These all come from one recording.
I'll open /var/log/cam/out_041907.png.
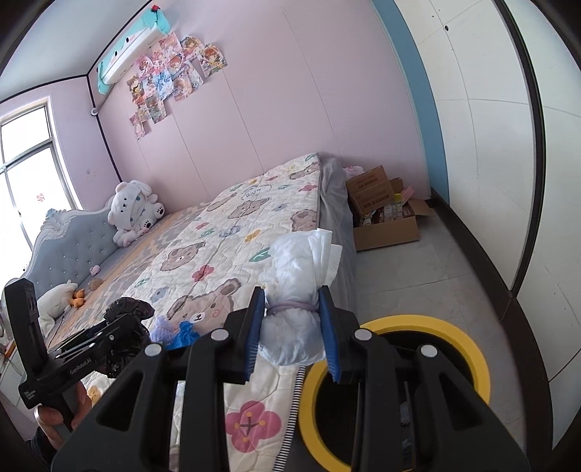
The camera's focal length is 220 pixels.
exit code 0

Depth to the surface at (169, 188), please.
Approx. 1.98 metres.

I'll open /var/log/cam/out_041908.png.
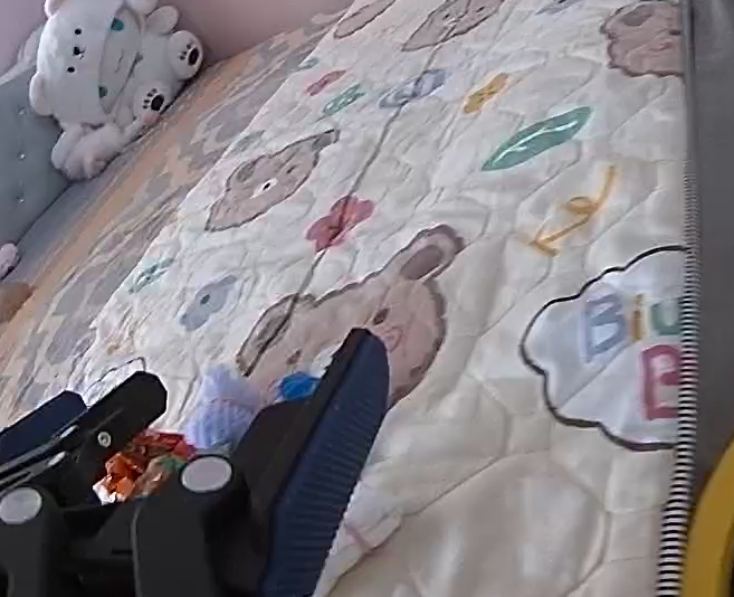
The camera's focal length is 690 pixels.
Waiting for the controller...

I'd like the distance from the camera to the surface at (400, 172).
Approx. 0.71 metres.

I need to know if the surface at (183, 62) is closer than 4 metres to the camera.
Yes.

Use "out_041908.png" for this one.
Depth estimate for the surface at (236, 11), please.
Approx. 2.12 metres.

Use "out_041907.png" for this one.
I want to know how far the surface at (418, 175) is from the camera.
Approx. 1.42 metres.

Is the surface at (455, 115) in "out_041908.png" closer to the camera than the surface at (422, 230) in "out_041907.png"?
Yes.

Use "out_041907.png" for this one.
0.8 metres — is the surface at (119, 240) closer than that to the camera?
No.

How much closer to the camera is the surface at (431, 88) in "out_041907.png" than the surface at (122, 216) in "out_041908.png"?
0.72 metres.

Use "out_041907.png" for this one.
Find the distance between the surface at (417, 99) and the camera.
Approx. 1.05 metres.

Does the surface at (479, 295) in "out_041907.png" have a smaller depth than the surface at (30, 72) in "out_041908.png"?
Yes.

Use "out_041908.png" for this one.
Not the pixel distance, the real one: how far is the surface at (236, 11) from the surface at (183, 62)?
Approx. 0.26 metres.

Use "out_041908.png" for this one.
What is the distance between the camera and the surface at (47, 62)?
Approx. 2.05 metres.

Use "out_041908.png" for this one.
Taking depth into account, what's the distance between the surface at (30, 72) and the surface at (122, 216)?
Approx. 1.11 metres.

